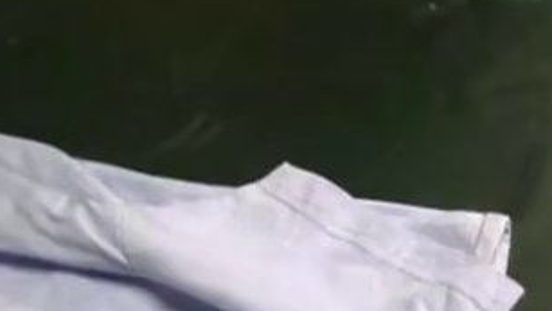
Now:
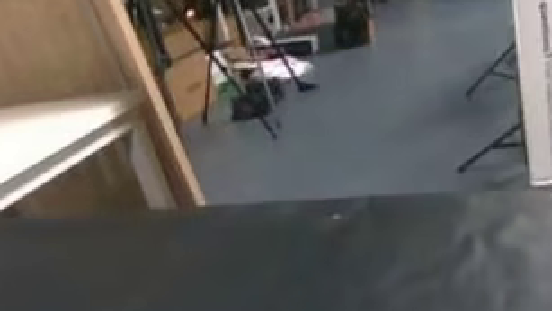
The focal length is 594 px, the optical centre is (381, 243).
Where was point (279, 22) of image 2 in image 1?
out of view
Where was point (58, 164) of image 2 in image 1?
out of view
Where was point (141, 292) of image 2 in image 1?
[215, 46]
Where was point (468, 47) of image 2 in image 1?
out of view
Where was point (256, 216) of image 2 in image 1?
out of view
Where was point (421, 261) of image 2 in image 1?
[519, 75]
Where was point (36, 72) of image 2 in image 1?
out of view
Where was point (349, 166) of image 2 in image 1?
out of view
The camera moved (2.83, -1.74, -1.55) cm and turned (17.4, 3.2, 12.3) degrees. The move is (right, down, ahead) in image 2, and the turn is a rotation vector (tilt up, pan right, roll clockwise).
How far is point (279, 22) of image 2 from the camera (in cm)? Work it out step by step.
Same point in image 1: out of view, so can't triangulate
Estimated depth ≈ 532.2 cm
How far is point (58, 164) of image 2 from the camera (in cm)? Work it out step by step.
Same point in image 1: out of view, so can't triangulate
Estimated depth ≈ 103.6 cm
